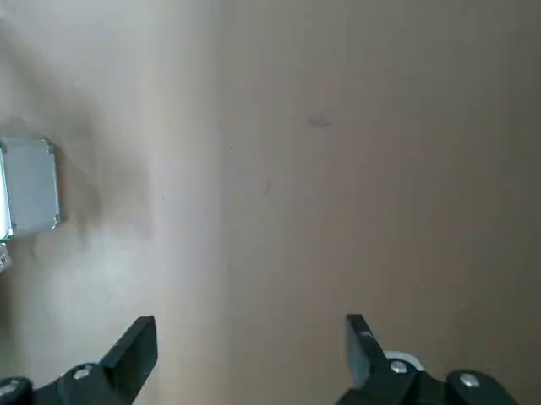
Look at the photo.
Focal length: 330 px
The distance from the camera to the spot at pixel (267, 350) comes out to 62.9 cm.
As far as I can tell, the spot at pixel (473, 292) is 59.1 cm from the camera.
The depth of the spot at pixel (47, 229) is 57.8 cm.
From the lens, the spot at pixel (517, 153) is about 55.5 cm away.
The vector from the spot at pixel (47, 229) to the spot at pixel (267, 350) has a length of 46.1 cm.
The real-world distance between the spot at pixel (237, 29) and the spot at pixel (473, 292) is approximately 62.6 cm.
